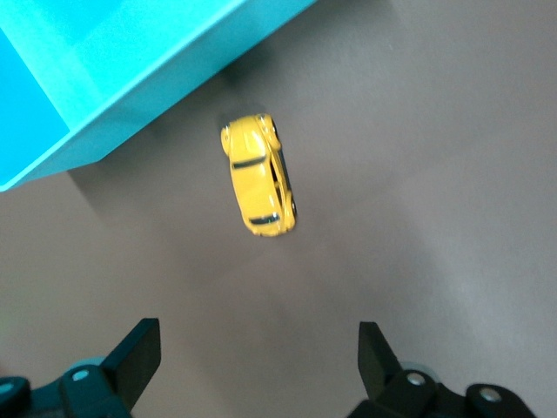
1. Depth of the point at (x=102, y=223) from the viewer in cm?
35.1 centimetres
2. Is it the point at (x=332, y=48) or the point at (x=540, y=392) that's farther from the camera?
the point at (x=540, y=392)
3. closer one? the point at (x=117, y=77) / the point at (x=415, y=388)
the point at (x=415, y=388)
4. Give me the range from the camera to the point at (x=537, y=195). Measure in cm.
27.3 centimetres
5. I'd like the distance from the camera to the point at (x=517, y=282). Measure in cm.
29.4 centimetres
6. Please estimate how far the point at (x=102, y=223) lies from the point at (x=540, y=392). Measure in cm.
46.1 centimetres
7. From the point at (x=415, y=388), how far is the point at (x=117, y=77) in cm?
33.3 centimetres
